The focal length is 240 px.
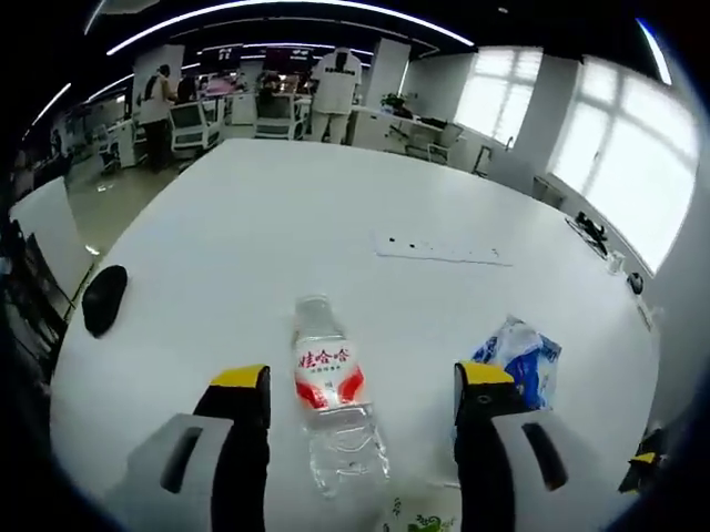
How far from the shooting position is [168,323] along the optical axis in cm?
17.8

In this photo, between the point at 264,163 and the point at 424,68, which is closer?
the point at 264,163

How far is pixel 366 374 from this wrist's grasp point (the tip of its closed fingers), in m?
0.091

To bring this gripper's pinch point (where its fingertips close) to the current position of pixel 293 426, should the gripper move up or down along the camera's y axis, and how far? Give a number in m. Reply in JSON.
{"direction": "down", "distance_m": 0.080}

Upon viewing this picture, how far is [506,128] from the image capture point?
251.8cm

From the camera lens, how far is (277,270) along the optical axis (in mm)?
271

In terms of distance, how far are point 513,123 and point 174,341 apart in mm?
3834

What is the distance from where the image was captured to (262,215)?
1.147 feet

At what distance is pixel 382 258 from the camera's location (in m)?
0.328

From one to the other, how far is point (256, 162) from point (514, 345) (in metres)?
0.635

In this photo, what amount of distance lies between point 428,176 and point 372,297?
1.826ft

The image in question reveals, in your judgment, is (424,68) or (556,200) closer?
(556,200)

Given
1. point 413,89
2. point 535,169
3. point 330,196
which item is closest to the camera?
point 330,196

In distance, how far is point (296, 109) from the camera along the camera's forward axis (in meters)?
2.069

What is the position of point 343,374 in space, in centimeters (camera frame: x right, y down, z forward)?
(-1.2, 7.2, 14.1)

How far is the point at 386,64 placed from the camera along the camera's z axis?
3.913 metres

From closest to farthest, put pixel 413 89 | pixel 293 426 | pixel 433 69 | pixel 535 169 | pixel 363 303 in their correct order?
pixel 293 426 → pixel 363 303 → pixel 535 169 → pixel 433 69 → pixel 413 89

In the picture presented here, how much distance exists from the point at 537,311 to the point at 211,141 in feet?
8.840

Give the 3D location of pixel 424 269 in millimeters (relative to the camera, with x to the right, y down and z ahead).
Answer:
(89, 9, 329)

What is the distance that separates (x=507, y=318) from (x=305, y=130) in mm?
2691

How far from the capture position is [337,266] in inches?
11.76

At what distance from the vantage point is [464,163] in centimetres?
283.9

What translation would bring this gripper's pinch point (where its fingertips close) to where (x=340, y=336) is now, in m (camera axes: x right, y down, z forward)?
(-0.014, 0.003, 0.043)

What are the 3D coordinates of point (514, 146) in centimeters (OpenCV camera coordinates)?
(205.4, -157.9, 237.6)

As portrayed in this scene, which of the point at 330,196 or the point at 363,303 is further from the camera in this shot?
the point at 330,196

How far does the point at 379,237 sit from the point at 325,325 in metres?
0.216

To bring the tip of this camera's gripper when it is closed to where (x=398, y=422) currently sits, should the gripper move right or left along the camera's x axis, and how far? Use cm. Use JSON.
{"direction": "right", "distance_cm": 3.4}
